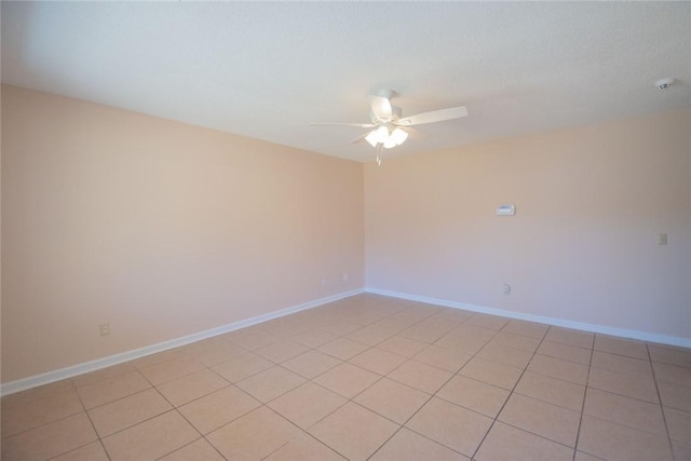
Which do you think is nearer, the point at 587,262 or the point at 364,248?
the point at 587,262

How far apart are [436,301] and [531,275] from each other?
4.78ft

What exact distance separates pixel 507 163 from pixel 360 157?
2303 mm

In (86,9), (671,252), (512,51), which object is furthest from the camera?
(671,252)

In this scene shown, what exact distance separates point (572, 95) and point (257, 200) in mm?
3641

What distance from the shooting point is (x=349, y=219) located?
5.53 m

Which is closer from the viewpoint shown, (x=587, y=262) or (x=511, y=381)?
(x=511, y=381)

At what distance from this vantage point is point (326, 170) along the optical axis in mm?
5055

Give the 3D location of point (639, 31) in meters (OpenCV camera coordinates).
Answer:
(1.78, -1.20, 1.82)

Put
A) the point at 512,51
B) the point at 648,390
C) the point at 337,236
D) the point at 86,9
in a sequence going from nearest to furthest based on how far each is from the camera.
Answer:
1. the point at 86,9
2. the point at 512,51
3. the point at 648,390
4. the point at 337,236

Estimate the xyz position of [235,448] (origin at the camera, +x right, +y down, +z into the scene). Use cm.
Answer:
(-68, 135, 186)

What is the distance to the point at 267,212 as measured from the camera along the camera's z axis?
4.22m

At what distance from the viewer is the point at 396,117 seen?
2627mm

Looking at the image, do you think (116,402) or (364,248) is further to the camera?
(364,248)

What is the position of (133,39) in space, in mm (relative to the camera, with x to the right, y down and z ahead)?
(-1322, -1191, 1865)

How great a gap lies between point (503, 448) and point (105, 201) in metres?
3.79

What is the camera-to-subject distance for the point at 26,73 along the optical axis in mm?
2258

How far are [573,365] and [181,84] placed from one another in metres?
4.31

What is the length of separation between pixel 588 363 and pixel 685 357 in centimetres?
98

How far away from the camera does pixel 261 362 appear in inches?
118

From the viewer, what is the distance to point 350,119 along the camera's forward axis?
10.7 feet

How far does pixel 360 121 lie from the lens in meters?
3.31

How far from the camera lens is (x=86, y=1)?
1.55 metres
